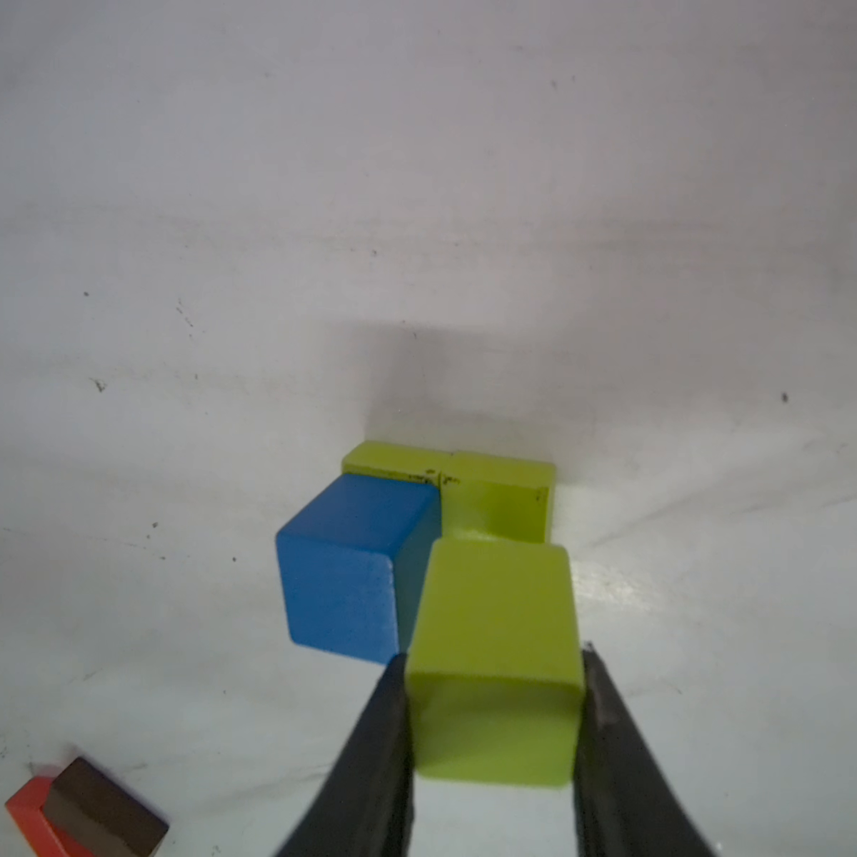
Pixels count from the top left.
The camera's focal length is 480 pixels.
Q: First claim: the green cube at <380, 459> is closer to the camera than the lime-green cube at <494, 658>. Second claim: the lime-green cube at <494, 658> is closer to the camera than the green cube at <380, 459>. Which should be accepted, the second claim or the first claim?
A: the second claim
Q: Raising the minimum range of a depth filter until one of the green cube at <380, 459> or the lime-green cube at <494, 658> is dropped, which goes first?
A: the lime-green cube
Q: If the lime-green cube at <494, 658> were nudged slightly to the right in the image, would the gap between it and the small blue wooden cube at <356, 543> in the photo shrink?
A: no
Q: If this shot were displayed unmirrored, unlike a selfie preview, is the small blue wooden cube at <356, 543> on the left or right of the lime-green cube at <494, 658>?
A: left
